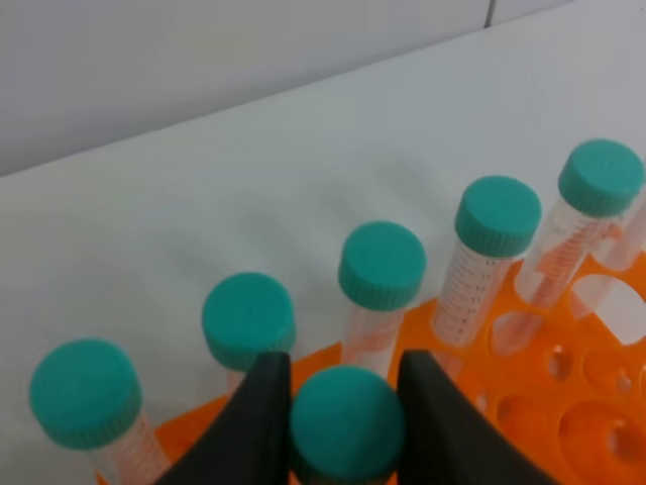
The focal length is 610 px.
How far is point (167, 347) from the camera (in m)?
0.250
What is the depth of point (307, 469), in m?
0.099
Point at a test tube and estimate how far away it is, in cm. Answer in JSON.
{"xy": [382, 267], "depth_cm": 14.0}
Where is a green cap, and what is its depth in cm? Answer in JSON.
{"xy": [86, 391], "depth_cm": 12.0}
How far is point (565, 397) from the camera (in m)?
0.204
